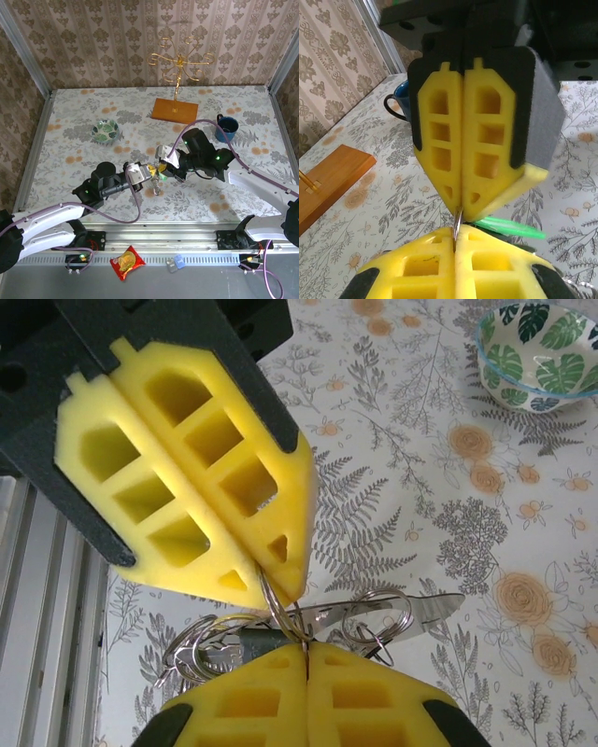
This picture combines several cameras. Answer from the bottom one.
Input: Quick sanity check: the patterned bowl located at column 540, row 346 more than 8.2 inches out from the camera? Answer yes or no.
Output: yes
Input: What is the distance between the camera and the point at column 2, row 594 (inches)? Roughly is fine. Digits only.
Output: 11
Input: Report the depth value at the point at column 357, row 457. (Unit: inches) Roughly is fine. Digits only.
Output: 13
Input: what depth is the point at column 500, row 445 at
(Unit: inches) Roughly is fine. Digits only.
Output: 13
